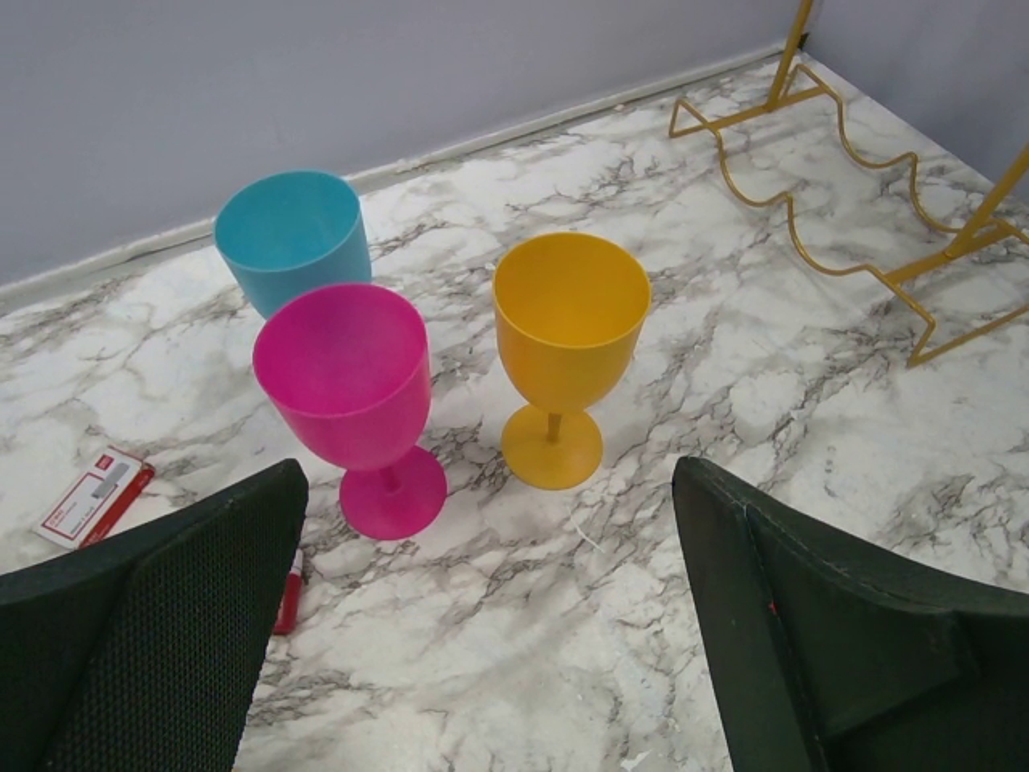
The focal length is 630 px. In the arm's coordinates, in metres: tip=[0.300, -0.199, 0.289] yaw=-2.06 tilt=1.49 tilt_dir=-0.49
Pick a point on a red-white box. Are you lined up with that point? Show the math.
Red-white box: at (116, 478)
Spot straight below the gripper: (504, 693)
Offset right in the image: about -0.267 m
Offset up in the image: about 0.132 m
Image right, in the arm's axes = (cos(yaw), sin(yaw)) = (cos(-2.06), sin(-2.06)) = (-0.470, -0.883)
Image up, in the arm's axes = (-sin(yaw), cos(yaw)) = (0.883, -0.470)
Move = offset right * image right + offset up * image up = -0.267 * (-0.470, -0.883) + 0.132 * (0.883, -0.470) = (0.242, 0.174) m
Goal = tip + move = (0.300, -0.199) + (0.242, 0.174) = (0.542, -0.025) m
Distance to move = sqrt(0.242^2 + 0.174^2) = 0.298 m
Lined up (within 0.02 m)? 0.298 >= 0.02, so no
